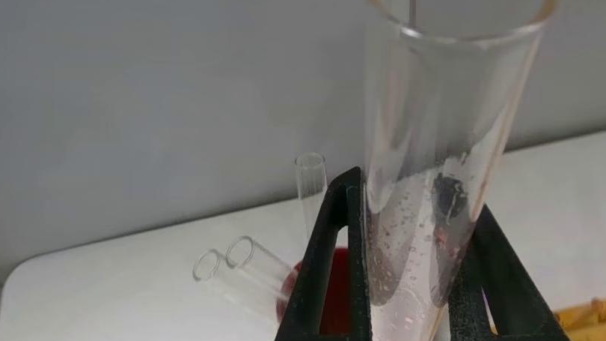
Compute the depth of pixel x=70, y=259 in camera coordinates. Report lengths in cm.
47.6 cm.
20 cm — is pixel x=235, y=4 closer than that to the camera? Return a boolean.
False
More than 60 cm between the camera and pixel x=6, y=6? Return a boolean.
False
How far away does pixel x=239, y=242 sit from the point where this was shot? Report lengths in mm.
456 mm.
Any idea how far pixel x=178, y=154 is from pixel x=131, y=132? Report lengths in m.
0.041 m.
